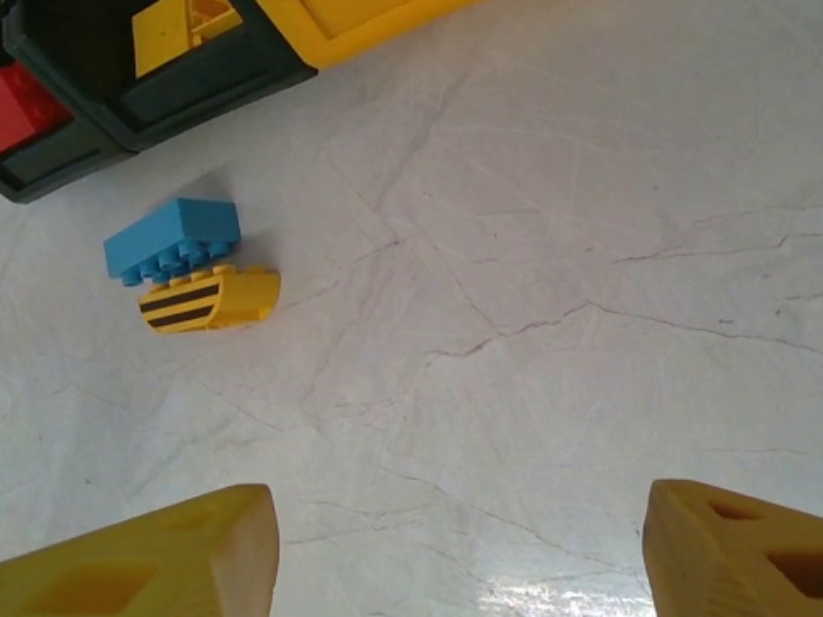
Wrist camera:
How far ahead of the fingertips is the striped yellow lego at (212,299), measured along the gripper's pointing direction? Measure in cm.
around 17.5 centimeters

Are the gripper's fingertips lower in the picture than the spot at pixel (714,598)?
no

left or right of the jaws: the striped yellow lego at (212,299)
left

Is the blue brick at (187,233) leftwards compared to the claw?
yes

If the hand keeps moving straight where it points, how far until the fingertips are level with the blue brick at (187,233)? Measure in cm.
around 20.0 centimeters

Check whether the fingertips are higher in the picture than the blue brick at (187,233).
no

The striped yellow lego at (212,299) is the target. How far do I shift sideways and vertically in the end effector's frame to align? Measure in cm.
10.0 centimeters to the left and 6.2 centimeters down

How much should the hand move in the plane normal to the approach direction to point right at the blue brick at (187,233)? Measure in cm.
11.7 centimeters to the left and 4.2 centimeters down

